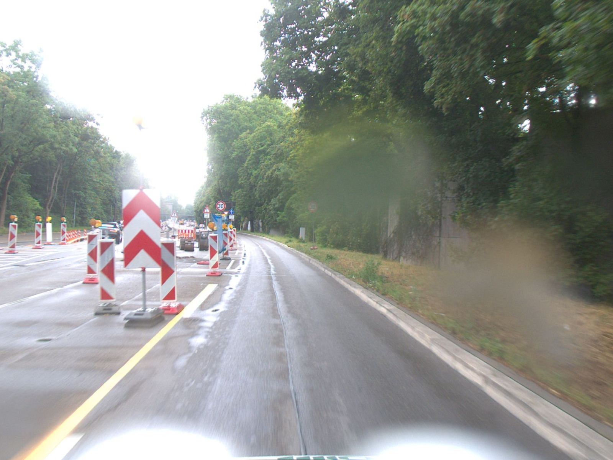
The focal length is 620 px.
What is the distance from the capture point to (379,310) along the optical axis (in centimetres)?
1191

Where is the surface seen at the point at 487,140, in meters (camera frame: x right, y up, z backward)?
(5.04, 2.39, -17.37)

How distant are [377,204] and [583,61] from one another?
3262 cm

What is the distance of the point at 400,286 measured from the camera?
13.7m

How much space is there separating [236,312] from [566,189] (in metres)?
7.13

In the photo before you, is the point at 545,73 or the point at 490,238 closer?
the point at 545,73

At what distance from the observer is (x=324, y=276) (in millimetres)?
20021

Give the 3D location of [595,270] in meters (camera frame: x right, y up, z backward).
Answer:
(5.85, -0.77, -12.64)

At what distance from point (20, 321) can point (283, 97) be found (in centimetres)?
2019

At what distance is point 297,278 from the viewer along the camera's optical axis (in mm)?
18958

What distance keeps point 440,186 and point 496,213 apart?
11.3 feet

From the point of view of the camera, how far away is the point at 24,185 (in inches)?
2437

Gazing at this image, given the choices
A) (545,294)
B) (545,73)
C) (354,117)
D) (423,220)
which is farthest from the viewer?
(354,117)

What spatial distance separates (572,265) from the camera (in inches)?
530

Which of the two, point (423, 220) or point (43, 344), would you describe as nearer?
point (43, 344)

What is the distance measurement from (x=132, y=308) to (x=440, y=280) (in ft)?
25.4

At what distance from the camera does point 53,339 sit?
27.7 feet

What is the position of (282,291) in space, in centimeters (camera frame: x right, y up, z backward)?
(-58, -140, -1479)

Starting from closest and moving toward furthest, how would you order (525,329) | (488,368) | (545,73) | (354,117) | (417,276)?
(488,368) → (525,329) → (545,73) → (417,276) → (354,117)

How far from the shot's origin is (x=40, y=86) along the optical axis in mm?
53185

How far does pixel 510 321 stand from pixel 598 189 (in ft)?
17.6

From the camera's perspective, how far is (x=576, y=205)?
12.7 m

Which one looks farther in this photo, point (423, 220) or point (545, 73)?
point (423, 220)
